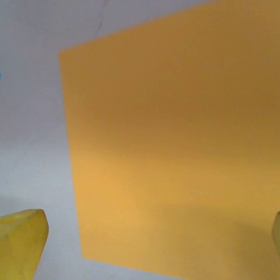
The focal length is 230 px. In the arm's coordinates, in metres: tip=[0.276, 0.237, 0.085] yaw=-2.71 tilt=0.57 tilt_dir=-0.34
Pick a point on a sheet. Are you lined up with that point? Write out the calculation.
Sheet: at (193, 134)
Where the gripper would land: (205, 180)
Error right in the picture ≈ -0.008 m
Error up in the picture ≈ 0.032 m
Picture right, in the arm's axes = (cos(yaw), sin(yaw)) = (cos(-2.71), sin(-2.71)) = (-0.908, -0.418)
Picture up, in the arm's axes = (-sin(yaw), cos(yaw)) = (0.418, -0.908)
Move = error right · picture right + error up · picture up = -0.008 · (-0.908, -0.418) + 0.032 · (0.418, -0.908) = (0.021, -0.026) m
Target = tip + move = (0.276, 0.237) + (0.021, -0.026) = (0.297, 0.211) m
Length of the move = √(0.021² + (-0.026)²) = 0.033 m
Lined up (within 0.02 m)? 0.033 ≥ 0.02, so no
